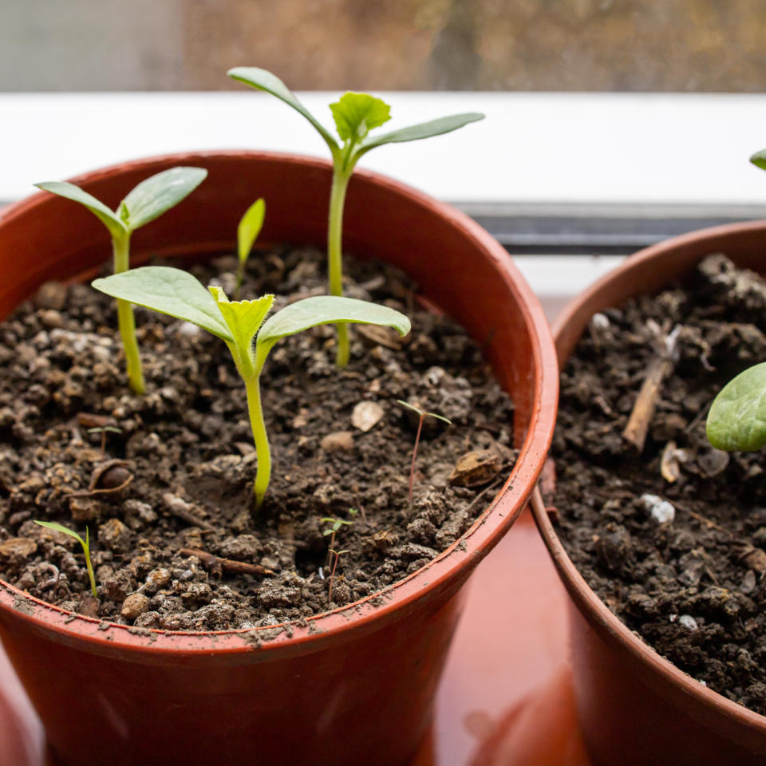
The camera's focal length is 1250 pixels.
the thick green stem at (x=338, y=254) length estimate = 4.6 cm
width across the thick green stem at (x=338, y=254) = 0.3 cm
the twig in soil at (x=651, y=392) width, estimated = 0.5 cm
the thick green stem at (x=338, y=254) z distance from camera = 29.3 cm
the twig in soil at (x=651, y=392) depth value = 31.2 cm
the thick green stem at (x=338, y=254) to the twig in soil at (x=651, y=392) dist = 8.6 cm
